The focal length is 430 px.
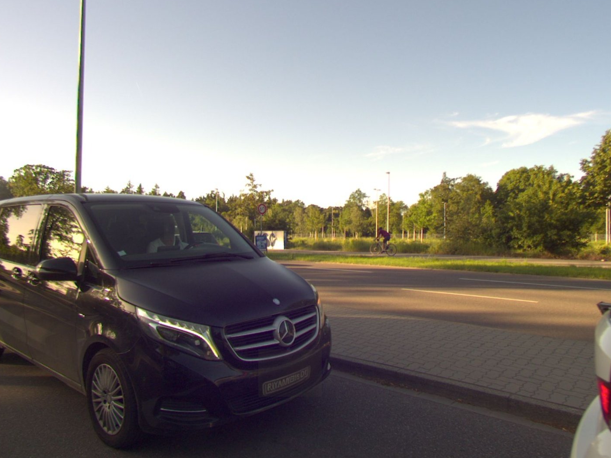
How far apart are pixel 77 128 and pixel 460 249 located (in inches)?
829

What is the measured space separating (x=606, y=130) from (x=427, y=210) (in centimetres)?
2455

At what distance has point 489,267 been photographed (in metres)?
16.5

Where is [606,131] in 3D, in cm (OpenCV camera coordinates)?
(1599, -501, 2346)

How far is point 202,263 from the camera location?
3.56m

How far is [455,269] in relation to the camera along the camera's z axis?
670 inches

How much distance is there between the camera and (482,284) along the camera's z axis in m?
11.5

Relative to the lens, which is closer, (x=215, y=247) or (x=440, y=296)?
(x=215, y=247)

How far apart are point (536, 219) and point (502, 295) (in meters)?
15.1

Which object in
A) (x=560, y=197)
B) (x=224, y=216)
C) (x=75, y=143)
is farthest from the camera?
(x=560, y=197)

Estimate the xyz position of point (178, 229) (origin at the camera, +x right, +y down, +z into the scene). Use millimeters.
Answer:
(-1400, 5, 4719)

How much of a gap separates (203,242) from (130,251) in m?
0.84

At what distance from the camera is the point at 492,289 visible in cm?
1083

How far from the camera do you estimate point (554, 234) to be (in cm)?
2213

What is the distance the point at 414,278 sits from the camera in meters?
13.4

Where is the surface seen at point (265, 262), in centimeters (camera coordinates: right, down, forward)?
(-36, 29, 387)

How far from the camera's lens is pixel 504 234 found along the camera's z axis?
977 inches

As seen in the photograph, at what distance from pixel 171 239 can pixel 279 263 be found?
145 cm

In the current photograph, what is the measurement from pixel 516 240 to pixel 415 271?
34.3 feet

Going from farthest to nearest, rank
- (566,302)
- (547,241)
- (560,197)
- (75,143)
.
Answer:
(560,197), (547,241), (75,143), (566,302)

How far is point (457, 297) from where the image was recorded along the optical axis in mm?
9298

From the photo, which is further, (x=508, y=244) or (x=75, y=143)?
(x=508, y=244)

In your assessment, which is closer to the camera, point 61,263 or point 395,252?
point 61,263
